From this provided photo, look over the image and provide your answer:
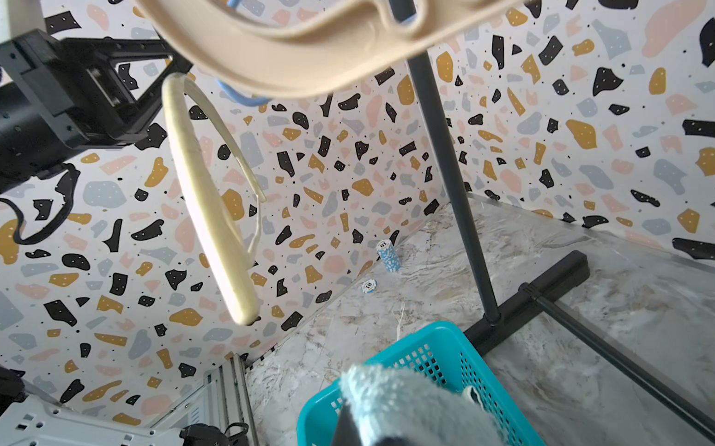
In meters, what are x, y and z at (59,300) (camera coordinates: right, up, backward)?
(-0.551, -0.133, -0.590)

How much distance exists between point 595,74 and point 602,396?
0.43 meters

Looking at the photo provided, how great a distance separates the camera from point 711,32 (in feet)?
1.15

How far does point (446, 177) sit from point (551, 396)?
0.32 m

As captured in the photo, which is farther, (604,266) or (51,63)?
(604,266)

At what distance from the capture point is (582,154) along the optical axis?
1.814ft

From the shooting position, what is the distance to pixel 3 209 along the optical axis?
52.6cm

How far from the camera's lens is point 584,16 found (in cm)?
44.1

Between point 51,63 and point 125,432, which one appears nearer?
point 51,63

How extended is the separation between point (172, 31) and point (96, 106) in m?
0.22

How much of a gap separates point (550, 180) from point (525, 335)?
318mm

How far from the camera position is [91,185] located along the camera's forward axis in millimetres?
570

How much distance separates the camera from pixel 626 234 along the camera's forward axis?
56.1cm

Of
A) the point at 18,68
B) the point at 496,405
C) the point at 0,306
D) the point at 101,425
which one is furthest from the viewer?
the point at 0,306

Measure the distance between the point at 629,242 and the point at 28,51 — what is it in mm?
783

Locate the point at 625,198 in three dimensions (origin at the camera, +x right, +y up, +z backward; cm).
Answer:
(47.2, 4.0, -53.1)

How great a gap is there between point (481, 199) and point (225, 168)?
0.64m

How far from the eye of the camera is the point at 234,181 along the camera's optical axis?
0.68 metres

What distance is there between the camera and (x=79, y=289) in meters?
0.60

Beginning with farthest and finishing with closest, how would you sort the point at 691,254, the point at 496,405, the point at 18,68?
the point at 691,254 → the point at 496,405 → the point at 18,68

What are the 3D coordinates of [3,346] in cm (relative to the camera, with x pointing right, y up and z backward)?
(-62.9, -20.4, -56.9)

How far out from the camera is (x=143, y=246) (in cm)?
63.0

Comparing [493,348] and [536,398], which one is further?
[493,348]
